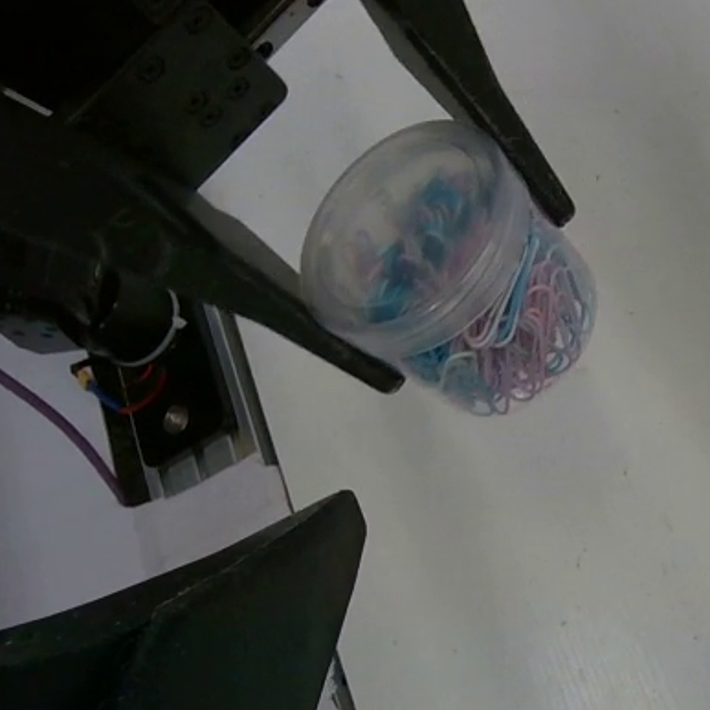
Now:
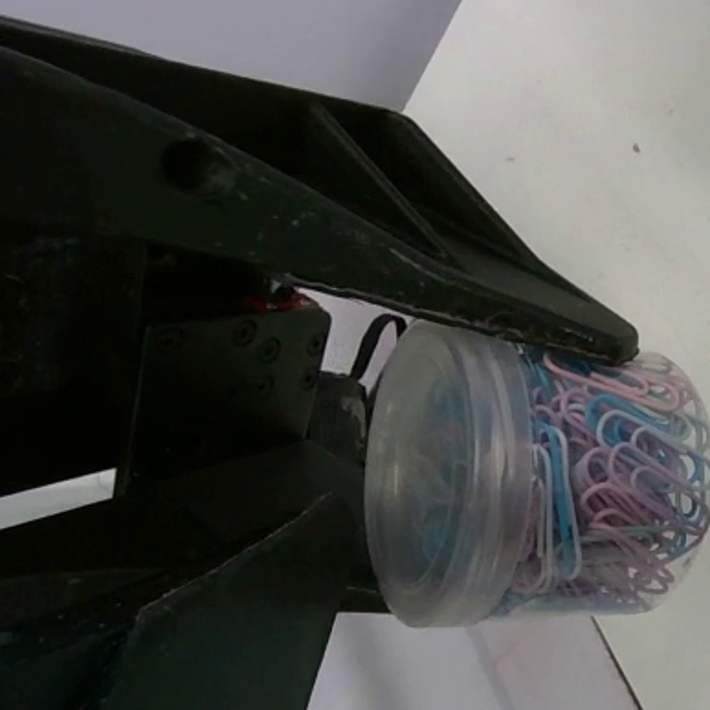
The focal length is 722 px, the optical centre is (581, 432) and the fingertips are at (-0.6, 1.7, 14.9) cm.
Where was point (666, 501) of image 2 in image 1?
[561, 329]
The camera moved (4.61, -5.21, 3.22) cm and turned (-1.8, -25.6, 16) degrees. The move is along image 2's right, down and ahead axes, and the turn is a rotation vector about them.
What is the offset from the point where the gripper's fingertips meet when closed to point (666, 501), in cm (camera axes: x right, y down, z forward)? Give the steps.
In image 1: (561, 329)
Lens distortion: small
Corrected for the turn = (561, 329) rotated by (1.8, 25.6, -16) degrees = (863, 258)
Disparity in y = 258 - 501 = -243 px
Pixels from centre = 258 - 432 = -174 px
Depth = (focal length · move down - pixels from centre · move ahead) / disparity = (722 · (-5.21) - (-174) · 3.22) / (-243) = (-3761.62 - (-560.28)) / (-243) = -3201.34 / (-243) = 13.2 cm
Right of the camera = (x - centre x) · depth / focal length = (666 - 581) · 13.2 / 722 = 1.6 cm
Down from the camera = (y - centre y) · depth / focal length = (501 - 432) · 13.2 / 722 = 1.3 cm
From the fingertips = (right, down, depth) - fingertips = (1.6, 1.3, 13.2) - (-0.6, 1.7, 14.9) = (2.2, -0.4, -1.7) cm
Would closing now pinch that exact spot? maybe
